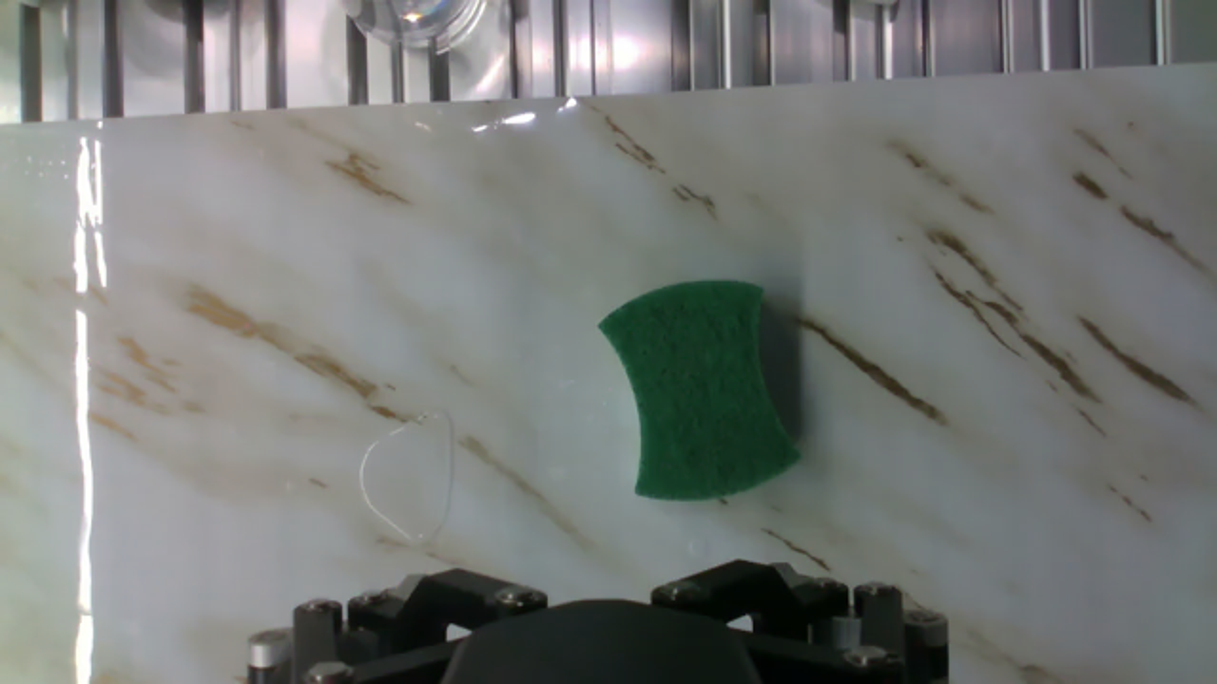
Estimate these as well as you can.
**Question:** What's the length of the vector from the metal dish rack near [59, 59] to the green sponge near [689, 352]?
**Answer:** Approximately 33.8 centimeters

